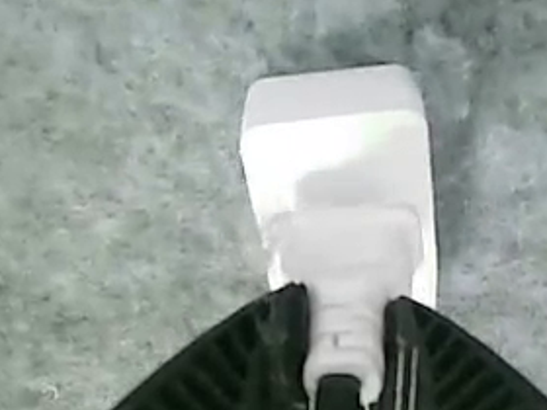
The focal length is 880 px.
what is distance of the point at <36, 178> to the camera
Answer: 6.9 inches.
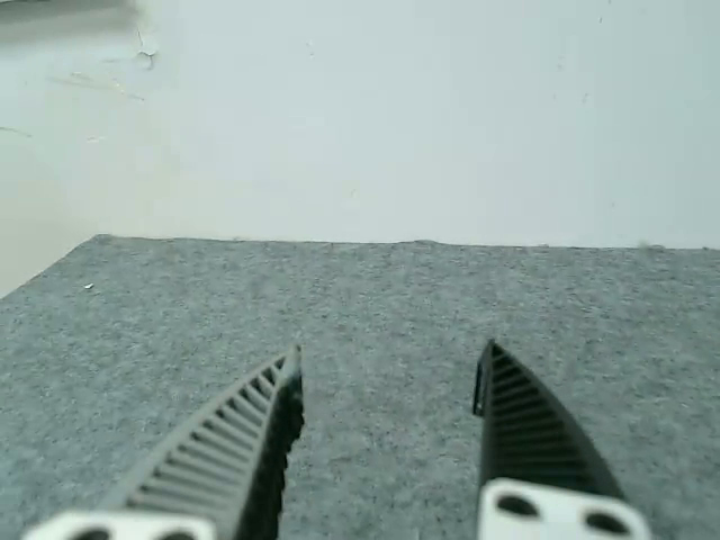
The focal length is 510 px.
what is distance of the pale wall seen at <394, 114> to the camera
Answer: 16.0 inches.
